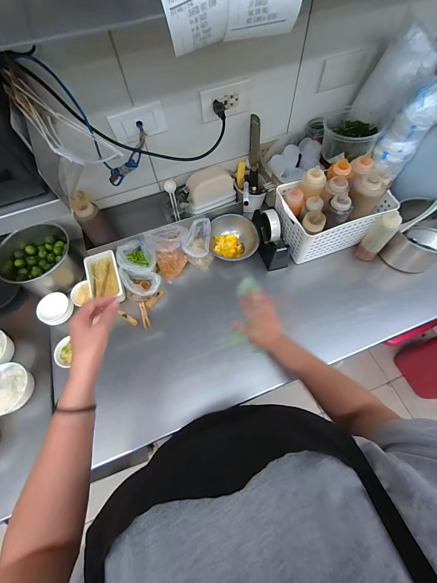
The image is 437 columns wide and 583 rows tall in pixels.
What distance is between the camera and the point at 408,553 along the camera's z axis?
0.527 feet

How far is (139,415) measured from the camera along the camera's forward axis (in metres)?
0.58

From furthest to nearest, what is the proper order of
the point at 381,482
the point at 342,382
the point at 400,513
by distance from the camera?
the point at 342,382
the point at 381,482
the point at 400,513

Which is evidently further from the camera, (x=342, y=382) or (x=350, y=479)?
(x=342, y=382)

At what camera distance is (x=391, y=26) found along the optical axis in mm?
549

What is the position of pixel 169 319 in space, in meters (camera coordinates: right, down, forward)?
(-0.123, 0.070, 0.652)

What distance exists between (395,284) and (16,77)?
3.087ft

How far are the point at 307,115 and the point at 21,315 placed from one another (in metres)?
0.99

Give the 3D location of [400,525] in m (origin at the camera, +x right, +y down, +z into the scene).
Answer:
(0.120, 0.153, 0.174)

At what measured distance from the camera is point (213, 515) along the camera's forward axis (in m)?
0.21

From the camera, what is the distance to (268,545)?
7.46 inches

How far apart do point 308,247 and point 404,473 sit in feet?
1.72

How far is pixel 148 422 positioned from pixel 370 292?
692mm

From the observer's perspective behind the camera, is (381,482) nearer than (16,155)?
Yes

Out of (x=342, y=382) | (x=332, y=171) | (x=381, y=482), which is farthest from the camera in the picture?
(x=332, y=171)

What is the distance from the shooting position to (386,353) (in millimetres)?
1371

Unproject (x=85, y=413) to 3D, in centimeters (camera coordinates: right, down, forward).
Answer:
(-18.6, 17.0, 37.0)

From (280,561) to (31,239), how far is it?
2.710ft

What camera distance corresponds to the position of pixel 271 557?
183 mm

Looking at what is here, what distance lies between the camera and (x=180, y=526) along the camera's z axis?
0.675 feet

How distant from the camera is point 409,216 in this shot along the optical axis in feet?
2.37

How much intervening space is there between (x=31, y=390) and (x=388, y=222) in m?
0.92

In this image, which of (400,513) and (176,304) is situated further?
(176,304)
